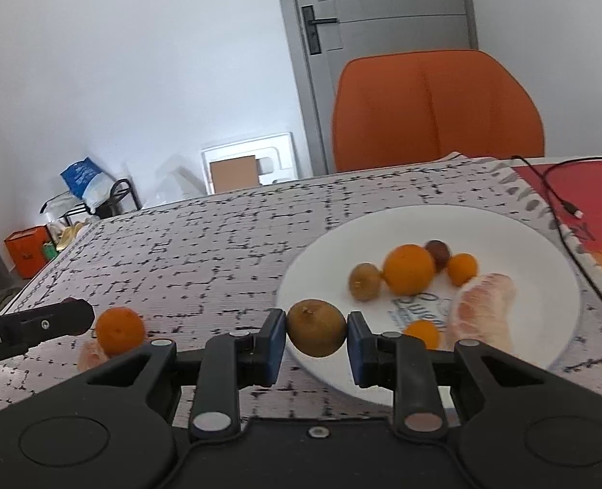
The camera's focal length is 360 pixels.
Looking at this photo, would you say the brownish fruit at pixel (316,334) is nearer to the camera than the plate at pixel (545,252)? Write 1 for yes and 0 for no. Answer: 1
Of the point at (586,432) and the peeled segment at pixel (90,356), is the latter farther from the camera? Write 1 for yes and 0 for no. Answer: 1
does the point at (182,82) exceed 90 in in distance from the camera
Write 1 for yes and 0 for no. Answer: 0
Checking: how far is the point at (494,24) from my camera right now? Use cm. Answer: 115.6 cm
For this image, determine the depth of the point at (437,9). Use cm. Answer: 132.2 cm
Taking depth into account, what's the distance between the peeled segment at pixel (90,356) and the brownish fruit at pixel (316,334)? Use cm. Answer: 22.4 cm
